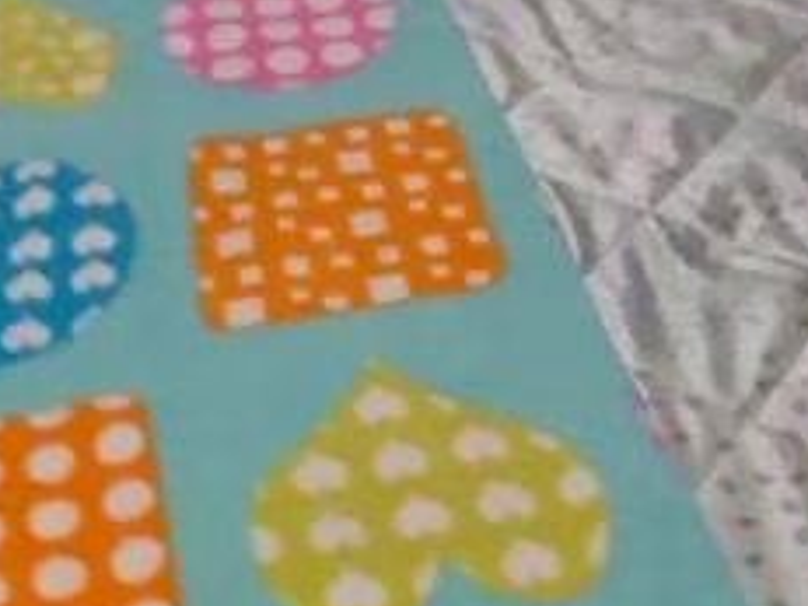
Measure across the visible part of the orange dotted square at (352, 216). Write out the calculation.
Physical size ≈ 13.2 cm
Edge pixels: (192, 237), (481, 201)
Size in the image = √((481 − 192)² + (237 − 201)²) = 291 px
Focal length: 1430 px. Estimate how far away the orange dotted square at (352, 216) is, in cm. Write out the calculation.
Depth = focal length × physical size / size in the image = 1430 × 13.2 / 291 = 64.9 cm
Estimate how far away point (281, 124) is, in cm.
70.5
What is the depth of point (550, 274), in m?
0.61
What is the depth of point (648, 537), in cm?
49.8
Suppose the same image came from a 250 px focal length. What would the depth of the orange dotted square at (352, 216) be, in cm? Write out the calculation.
Depth = focal length × physical size / size in the image = 250 × 13.2 / 291 = 11.3 cm
